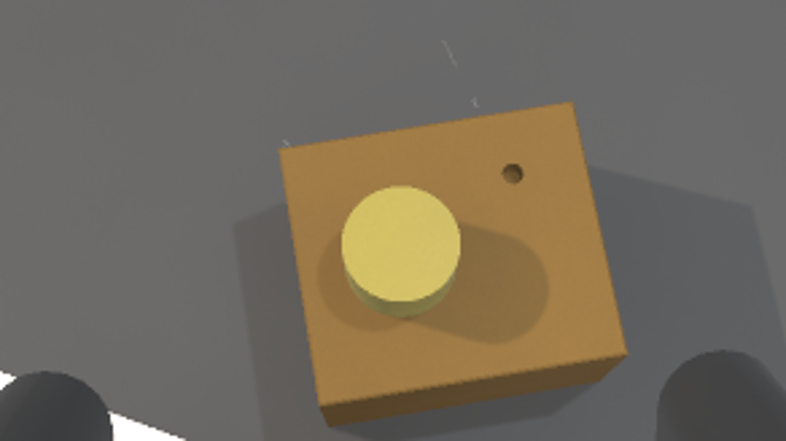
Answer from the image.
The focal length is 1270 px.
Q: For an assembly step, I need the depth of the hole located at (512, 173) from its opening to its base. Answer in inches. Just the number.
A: 0.2
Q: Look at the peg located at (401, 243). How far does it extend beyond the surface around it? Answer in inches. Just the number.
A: 0.6
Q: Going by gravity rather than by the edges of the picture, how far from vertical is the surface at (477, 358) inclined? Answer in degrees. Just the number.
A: 90
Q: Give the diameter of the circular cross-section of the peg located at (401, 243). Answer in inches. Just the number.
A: 0.9
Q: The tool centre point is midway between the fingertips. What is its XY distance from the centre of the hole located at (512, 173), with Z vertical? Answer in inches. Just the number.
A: 2.8
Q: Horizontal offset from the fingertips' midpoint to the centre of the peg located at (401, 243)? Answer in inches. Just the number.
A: 1.9
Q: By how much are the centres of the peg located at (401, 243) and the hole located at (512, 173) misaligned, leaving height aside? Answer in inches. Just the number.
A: 1.2
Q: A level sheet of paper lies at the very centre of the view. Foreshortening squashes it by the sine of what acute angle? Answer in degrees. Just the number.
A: 74
